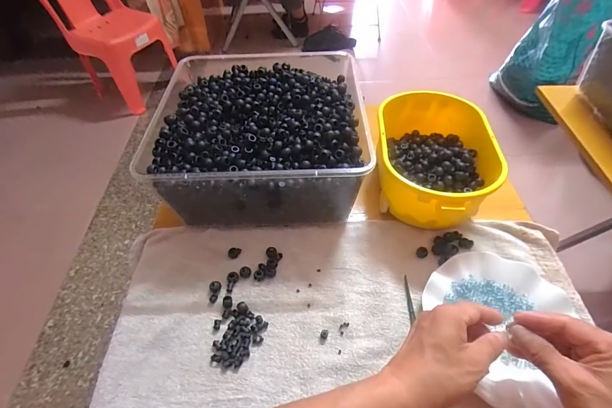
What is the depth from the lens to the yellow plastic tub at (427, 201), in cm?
51.5
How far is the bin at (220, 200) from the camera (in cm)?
53.4
